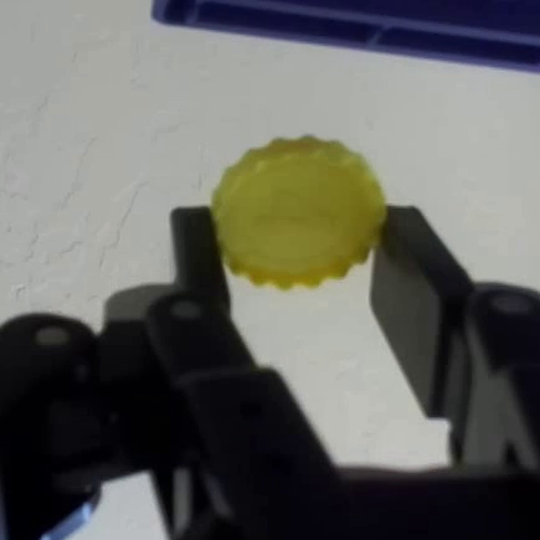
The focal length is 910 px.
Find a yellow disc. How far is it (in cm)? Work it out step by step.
Position in the image: (298, 198)
Endpoints: (275, 141), (321, 281)
Span in the image = √((321 − 275)² + (281 − 141)²) = 147 px
Real span ≈ 2.8 cm
Depth = focal length × real span ÷ span in the image = 910 × 2.8 ÷ 147 = 17.3 cm
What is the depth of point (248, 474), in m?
0.087
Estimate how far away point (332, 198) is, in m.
0.165
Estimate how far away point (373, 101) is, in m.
0.483
